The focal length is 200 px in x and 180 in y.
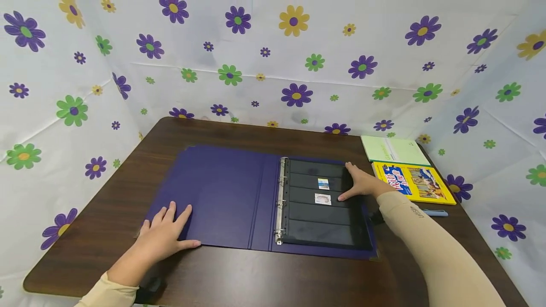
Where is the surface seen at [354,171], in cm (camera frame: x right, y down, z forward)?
(23.4, 5.7, 56.9)

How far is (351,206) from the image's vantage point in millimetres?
553

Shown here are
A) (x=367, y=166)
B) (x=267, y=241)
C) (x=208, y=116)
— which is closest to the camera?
(x=267, y=241)

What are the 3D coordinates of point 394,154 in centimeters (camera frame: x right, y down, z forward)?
(43.1, 0.4, 70.6)

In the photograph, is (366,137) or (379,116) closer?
(379,116)

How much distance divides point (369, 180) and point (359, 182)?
0.086ft

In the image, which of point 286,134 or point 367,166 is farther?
point 286,134

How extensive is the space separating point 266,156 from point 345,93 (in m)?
0.33

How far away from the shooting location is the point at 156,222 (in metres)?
0.42

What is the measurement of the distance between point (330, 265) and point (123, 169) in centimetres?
62.4

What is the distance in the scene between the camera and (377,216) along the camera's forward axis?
1.598 feet

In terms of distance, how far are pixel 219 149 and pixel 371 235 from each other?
49.7 cm

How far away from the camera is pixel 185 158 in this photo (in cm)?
60.0

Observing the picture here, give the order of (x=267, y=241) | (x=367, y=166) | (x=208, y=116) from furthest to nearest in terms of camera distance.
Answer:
(x=208, y=116), (x=367, y=166), (x=267, y=241)

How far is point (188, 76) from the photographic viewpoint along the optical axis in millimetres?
609

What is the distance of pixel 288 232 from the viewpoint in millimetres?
470

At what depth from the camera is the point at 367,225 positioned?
49.9 cm

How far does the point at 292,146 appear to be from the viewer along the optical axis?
0.70m

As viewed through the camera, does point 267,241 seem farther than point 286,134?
No

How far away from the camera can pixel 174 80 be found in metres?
0.64

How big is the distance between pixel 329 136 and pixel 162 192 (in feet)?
1.96

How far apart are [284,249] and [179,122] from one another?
0.61 meters

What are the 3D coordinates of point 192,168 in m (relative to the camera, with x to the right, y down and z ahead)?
(-0.236, 0.049, 0.575)
